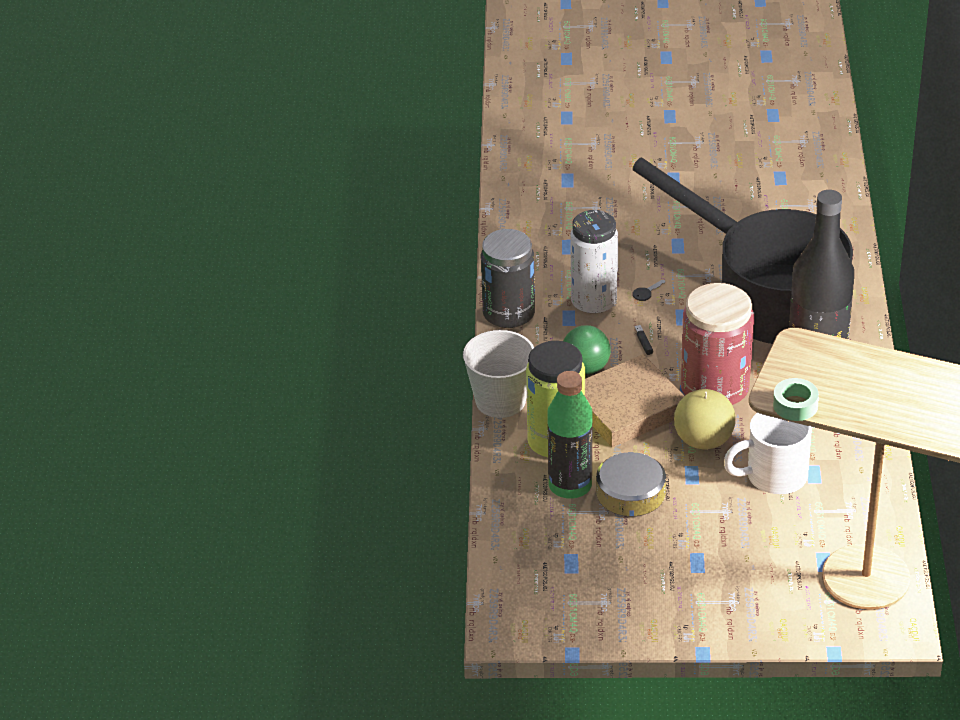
The jar at (594, 261) appears at a camera distance of 11 ft.
From where the picture was taken, the plug at (644, 340) is about 11 ft away.
The spot at pixel (770, 281) has a depth from the camera of 11 ft.
The cup at (498, 371) is at a depth of 11 ft.
Ranking the spot at pixel (712, 293) and the spot at pixel (193, 25) by depth, the farther comes out as the spot at pixel (193, 25).
The range from the camera to the ball at (590, 347) is 11 ft.
